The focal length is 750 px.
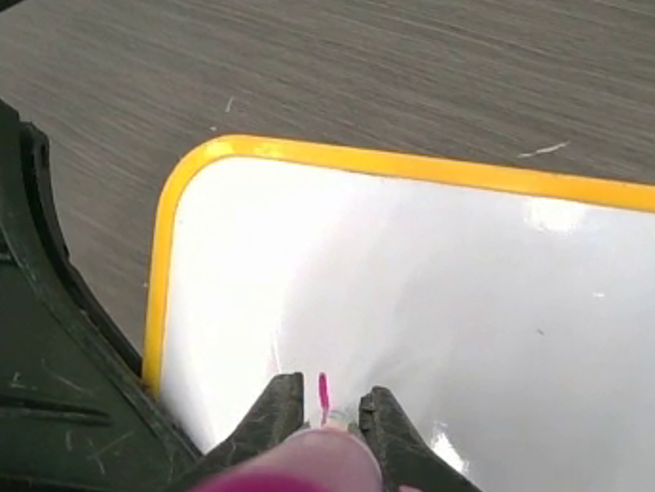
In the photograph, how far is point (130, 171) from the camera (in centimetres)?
45.3

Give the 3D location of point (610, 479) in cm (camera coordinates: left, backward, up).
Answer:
(-6.1, -15.5, -5.0)

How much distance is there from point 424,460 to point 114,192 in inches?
15.08

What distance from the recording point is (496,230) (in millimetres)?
165

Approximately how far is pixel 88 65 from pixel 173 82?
0.075 m

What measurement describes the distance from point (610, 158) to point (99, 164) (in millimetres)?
296

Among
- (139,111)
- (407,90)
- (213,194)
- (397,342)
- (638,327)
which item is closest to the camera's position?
(638,327)

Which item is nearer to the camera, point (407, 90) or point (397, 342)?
point (397, 342)

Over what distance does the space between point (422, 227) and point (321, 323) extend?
0.117ft

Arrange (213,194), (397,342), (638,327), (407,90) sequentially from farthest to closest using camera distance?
(407,90), (213,194), (397,342), (638,327)

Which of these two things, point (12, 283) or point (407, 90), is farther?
point (407, 90)

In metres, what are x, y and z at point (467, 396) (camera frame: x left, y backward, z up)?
(-0.032, -0.169, -0.035)

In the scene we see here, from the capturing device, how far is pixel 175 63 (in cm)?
48.0

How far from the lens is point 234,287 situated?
197 mm

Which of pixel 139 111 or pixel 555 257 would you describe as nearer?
pixel 555 257

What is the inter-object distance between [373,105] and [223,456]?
0.332 metres

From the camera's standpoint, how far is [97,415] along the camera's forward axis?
7.61 inches

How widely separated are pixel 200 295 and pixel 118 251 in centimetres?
24.4

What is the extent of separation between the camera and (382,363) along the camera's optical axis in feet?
0.587

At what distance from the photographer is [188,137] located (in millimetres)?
449

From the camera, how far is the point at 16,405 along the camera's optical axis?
188mm

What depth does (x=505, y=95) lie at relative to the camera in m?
0.387

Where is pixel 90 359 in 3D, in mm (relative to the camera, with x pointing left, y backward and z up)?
(62, -194, -30)
